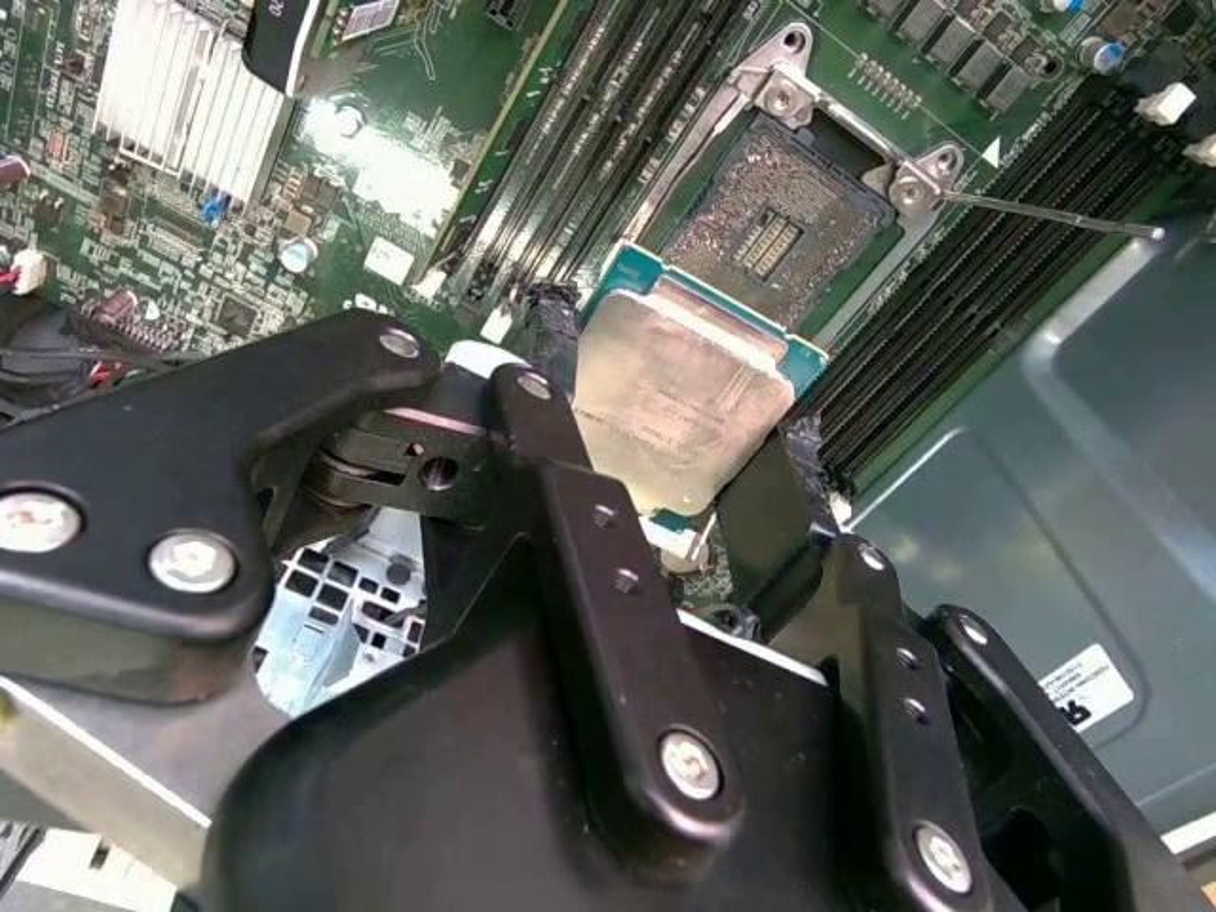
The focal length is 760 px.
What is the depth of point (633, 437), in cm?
15.1
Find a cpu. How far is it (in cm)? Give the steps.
Position in the image: (688, 386)
Edges: (577, 341), (758, 445)
Span in pixels = sqrt((758 - 577)**2 + (445 - 341)**2) = 209 px
Actual span ~ 4.2 cm
Distance = focal length * actual span / span in pixels = 760 * 4.2 / 209 = 15.3 cm
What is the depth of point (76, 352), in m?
0.25
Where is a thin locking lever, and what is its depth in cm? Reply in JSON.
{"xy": [1045, 213], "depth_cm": 21.6}
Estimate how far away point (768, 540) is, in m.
0.14
